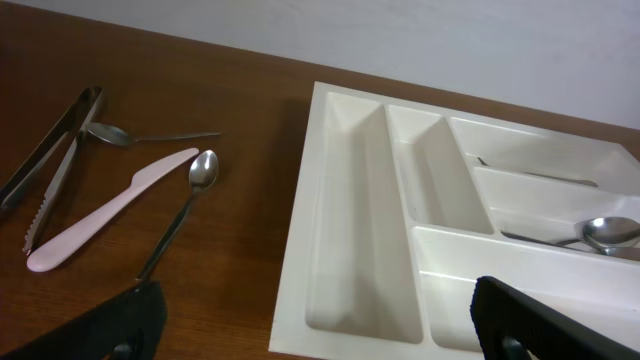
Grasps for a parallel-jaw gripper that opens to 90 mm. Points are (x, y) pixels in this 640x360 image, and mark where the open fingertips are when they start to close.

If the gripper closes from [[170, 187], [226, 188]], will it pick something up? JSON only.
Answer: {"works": false, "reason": "slips"}

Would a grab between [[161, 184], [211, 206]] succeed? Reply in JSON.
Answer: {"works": false, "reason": "misses"}

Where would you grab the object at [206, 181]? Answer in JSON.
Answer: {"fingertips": [[183, 163], [231, 181]]}

